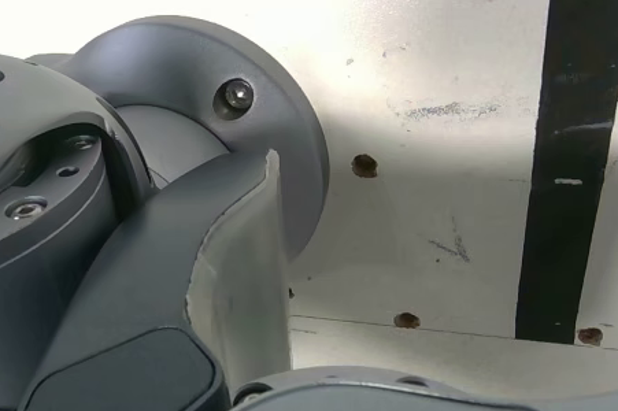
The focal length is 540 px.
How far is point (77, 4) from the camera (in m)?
0.180
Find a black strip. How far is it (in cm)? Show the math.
Pixel: (578, 108)
Edge pixels: (541, 99), (615, 113)
Span in pixels = √((615 − 541)² + (113 − 99)²) = 75 px
Real span ≈ 2.0 cm
Depth = focal length × real span ÷ span in pixels = 540 × 2.0 ÷ 75 = 14.4 cm
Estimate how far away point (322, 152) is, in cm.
18.0
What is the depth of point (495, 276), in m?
0.189
